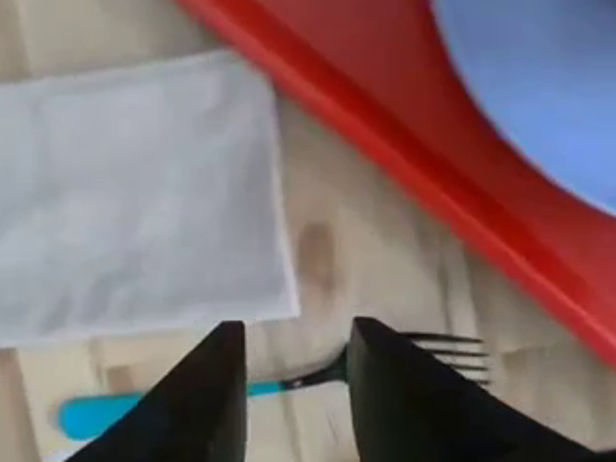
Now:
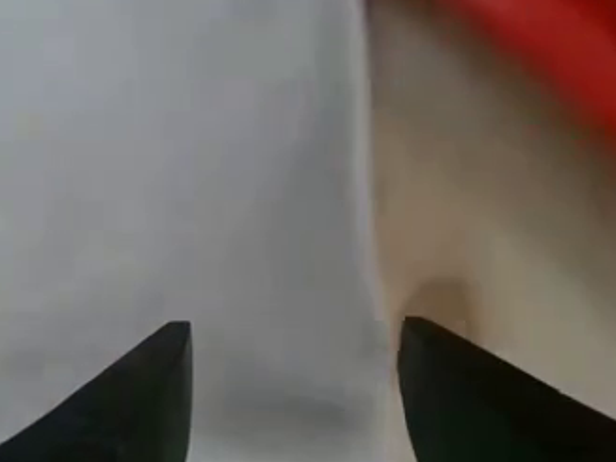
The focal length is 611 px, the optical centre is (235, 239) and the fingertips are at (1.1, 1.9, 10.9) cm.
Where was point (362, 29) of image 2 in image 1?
[275, 124]
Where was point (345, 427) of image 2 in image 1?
[272, 292]
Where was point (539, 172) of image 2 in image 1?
[355, 175]
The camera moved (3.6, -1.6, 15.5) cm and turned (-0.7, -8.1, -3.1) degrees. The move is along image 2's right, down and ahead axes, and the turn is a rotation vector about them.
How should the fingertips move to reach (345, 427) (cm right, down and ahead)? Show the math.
Match in image 1: (272, 292)
Lens distortion: small
Without the rotation = (272, 292) rotated by (0.7, 8.1, 3.1) degrees = (357, 290)
Shift in y = 290 - 427 = -137 px
Pixels from centre = 290 - 239 = 51 px
Depth = (focal length · move down - pixels from centre · move ahead) / shift = (611 · (-1.6) - 51 · 15.5) / (-137) = (-977.6 - 790.5) / (-137) = -1768.1 / (-137) = 12.9 cm
Right of the camera = (x - centre x) · depth / focal length = (345 - 235) · 12.9 / 611 = 2.3 cm
Down from the camera = (y - centre y) · depth / focal length = (427 - 239) · 12.9 / 611 = 4.0 cm
Offset = (right, down, depth) - fingertips = (2.3, 4.0, 12.9) - (1.1, 1.9, 10.9) = (1.2, 2.1, 2.0) cm
Between the fingers? no
